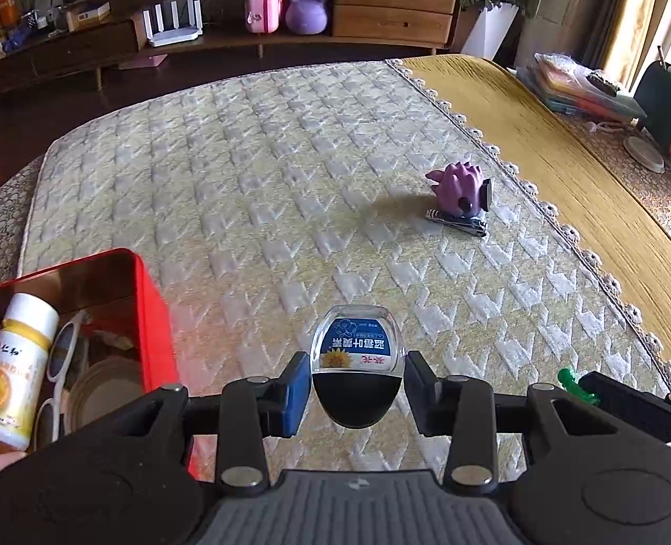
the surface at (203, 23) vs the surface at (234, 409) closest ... the surface at (234, 409)
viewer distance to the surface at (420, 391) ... 10.8 cm
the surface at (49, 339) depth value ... 22.5 cm
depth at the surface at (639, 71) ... 114.0 cm
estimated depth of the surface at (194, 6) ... 134.4 cm
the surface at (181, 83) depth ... 145.6 cm
